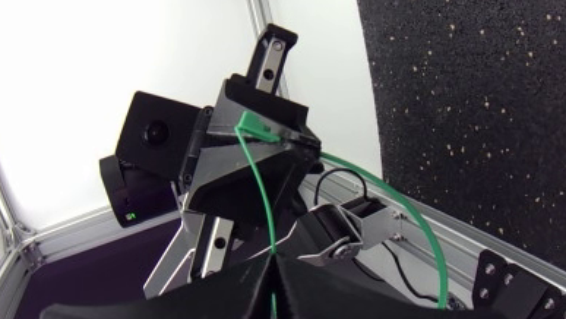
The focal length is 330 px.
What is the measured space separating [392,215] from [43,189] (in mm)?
765

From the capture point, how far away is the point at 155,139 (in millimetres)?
206

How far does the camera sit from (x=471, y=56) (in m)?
0.300

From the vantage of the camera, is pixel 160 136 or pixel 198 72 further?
pixel 198 72

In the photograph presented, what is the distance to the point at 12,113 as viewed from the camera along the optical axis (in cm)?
58.1

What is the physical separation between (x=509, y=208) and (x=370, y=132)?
0.277 metres

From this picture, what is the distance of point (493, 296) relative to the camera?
0.310 metres

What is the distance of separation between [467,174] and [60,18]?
83.5 centimetres

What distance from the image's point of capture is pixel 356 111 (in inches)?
22.32

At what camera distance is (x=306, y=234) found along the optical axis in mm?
462

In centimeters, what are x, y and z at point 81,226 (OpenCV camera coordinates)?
(-48.1, 15.5, 67.8)

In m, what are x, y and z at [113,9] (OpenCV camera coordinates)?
(-0.384, -0.347, 0.634)

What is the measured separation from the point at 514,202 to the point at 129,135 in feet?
1.226

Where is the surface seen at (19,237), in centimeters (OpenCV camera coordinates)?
(-64.0, 18.4, 60.5)

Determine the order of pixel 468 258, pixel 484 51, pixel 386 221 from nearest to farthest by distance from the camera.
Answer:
pixel 484 51 → pixel 468 258 → pixel 386 221

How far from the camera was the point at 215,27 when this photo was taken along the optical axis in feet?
2.438

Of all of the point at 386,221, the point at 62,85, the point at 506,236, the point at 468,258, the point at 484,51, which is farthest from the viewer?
the point at 62,85

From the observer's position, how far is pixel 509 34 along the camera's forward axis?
24.6cm

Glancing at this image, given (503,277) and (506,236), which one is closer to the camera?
(503,277)

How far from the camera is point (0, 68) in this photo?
1.783ft

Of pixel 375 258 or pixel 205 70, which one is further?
pixel 205 70

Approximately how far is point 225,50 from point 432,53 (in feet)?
1.769

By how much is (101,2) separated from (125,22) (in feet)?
0.263
